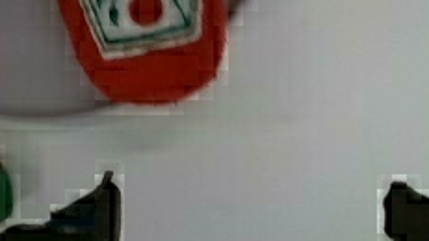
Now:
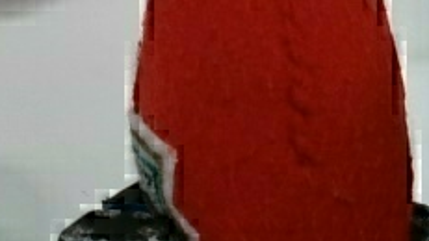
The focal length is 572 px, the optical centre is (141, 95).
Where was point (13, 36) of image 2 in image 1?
out of view
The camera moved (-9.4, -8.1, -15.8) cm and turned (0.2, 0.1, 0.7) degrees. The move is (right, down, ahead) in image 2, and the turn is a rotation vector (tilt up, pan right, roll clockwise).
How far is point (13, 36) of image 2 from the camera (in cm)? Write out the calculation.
In image 1: out of view, so can't triangulate
Estimated depth ~ 47.2 cm
